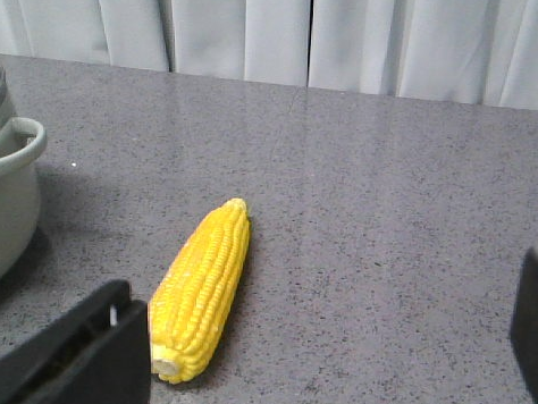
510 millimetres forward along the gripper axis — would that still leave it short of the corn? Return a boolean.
false

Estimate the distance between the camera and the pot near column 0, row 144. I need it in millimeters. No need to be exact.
about 374 millimetres

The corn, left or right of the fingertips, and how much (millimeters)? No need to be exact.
left 85 millimetres

